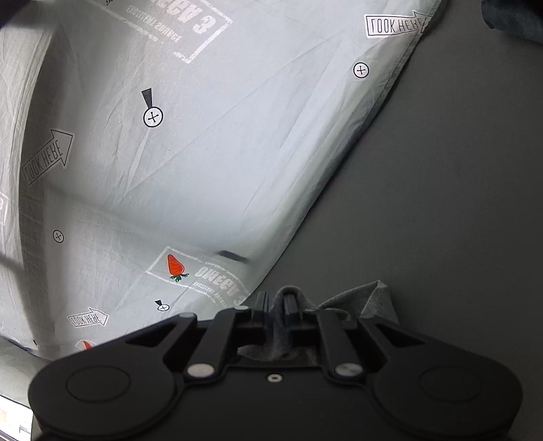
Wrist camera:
deeper of pixel [59, 265] and pixel [390, 160]: pixel [59, 265]
lens-to-pixel [151, 228] distance (millimeters): 371
greater camera distance (pixel [301, 288], pixel [201, 29]): pixel [301, 288]
distance from camera to pixel [278, 181] (millimeters): 399
pixel [169, 215] distance to camera (millimeters): 365
